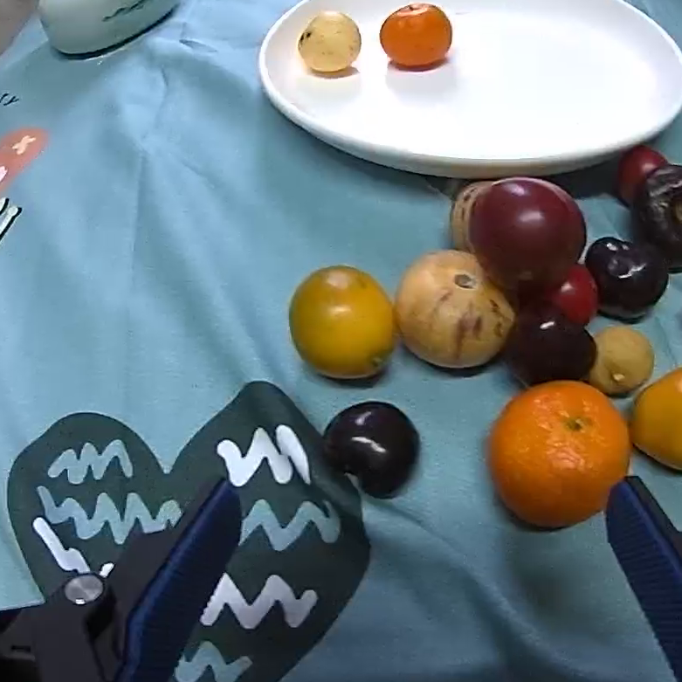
**Question:** From the camera's point of view, which is nearer: the white plate or the orange @ <560, 442>? Tell me briefly.
**Answer:** The orange, I think.

**Question:** What gripper opening do I need for the orange @ <560, 442>? Tell me briefly.
**Answer:** About 1.7 inches.

**Question:** Length of the straight line joining the white plate @ <554, 75> and the orange @ <560, 442>? Tell me briefly.
**Answer:** Roughly 9.7 inches in a straight line.

